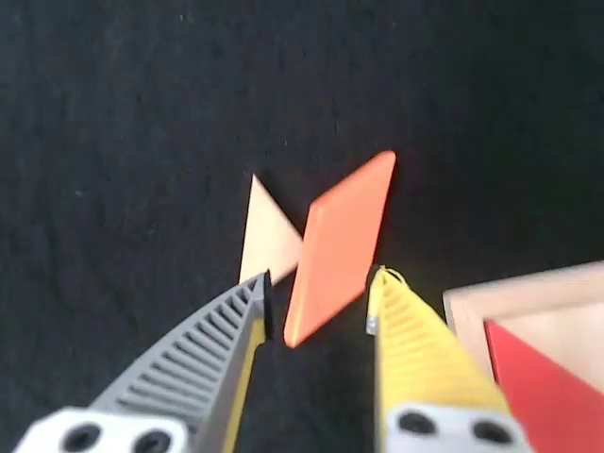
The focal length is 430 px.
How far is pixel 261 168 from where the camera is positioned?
15.4 centimetres

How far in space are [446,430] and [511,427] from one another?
1.1 centimetres

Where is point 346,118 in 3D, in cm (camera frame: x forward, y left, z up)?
(15.2, -1.9, 3.6)

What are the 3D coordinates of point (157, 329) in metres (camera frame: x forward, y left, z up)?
(0.158, 0.050, -0.040)

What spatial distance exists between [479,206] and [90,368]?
0.502ft

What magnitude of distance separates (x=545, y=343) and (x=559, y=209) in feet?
0.156

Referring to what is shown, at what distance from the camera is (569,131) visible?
149mm

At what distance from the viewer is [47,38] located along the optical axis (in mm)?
156

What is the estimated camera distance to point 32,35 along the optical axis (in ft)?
0.512

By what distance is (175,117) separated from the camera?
0.155m

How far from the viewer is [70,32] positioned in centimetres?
15.5

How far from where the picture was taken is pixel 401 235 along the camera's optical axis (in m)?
0.153

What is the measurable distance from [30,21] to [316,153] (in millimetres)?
115

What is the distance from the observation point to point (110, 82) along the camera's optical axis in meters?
0.155

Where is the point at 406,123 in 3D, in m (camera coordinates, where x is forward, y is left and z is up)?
(0.151, -0.040, 0.034)

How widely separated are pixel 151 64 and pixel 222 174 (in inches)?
1.83

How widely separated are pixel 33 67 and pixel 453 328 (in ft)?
0.581

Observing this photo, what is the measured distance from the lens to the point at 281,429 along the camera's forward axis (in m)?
0.158
